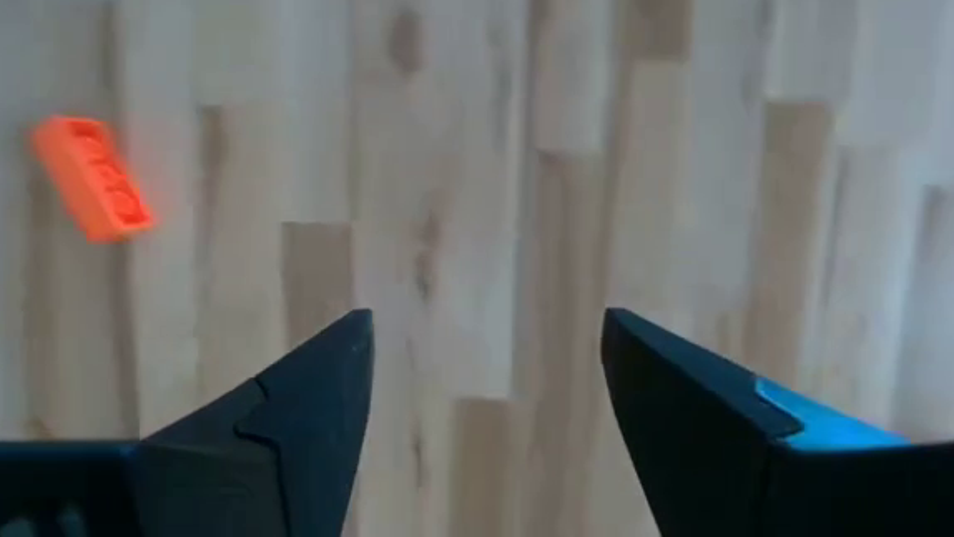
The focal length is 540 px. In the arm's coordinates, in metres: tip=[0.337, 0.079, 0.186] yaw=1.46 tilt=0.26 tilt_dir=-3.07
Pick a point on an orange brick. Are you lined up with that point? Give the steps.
Orange brick: pixel (92, 178)
Going straight down, the gripper lands at: (477, 236)
Gap right in the image ≈ -0.196 m
Gap up in the image ≈ 0.033 m
Image right, in the arm's axes = (cos(yaw), sin(yaw)) = (cos(1.46), sin(1.46)) = (0.111, 0.994)
Image up, in the arm's axes = (-sin(yaw), cos(yaw)) = (-0.994, 0.111)
Move = gap right · image right + gap up · image up = -0.196 · (0.111, 0.994) + 0.033 · (-0.994, 0.111) = (-0.055, -0.191) m
New position = tip + move = (0.337, 0.079) + (-0.055, -0.191) = (0.282, -0.112) m
Length of the move = √((-0.055)² + (-0.191)²) = 0.199 m
Lined up (within 0.02 m)? 0.199 ≥ 0.02, so no
